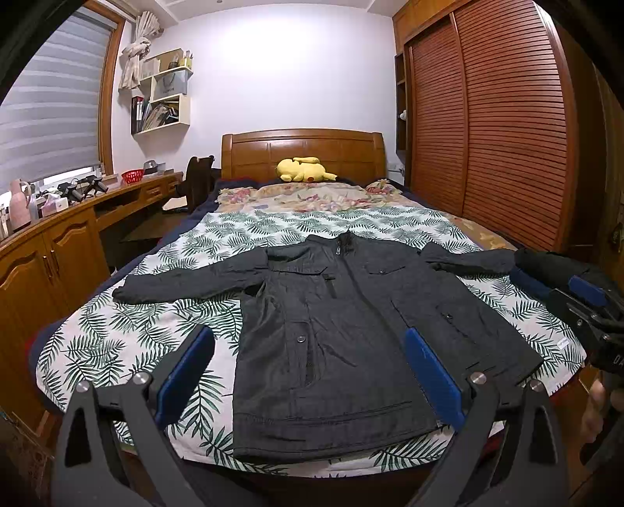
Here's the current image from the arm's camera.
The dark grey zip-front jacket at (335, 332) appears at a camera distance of 0.398m.
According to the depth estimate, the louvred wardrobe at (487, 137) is 0.823m from the camera.
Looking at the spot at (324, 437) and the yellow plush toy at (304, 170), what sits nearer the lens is the spot at (324, 437).
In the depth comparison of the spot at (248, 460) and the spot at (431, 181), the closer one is the spot at (248, 460).
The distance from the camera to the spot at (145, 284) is 0.529m.
